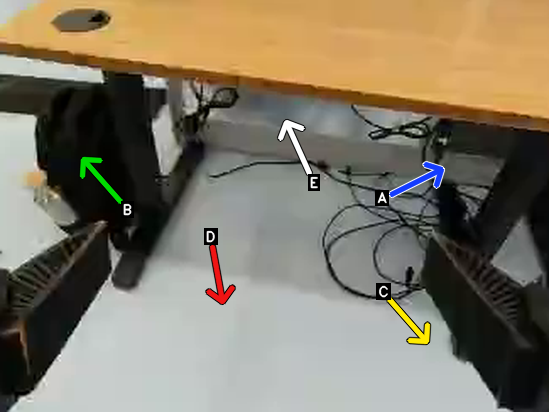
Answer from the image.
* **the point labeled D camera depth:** 43.7 inches.
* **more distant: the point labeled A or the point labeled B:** The point labeled A.
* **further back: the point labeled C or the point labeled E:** The point labeled E.
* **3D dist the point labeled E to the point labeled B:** 26.6 inches.
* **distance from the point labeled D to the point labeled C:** 20.7 inches.
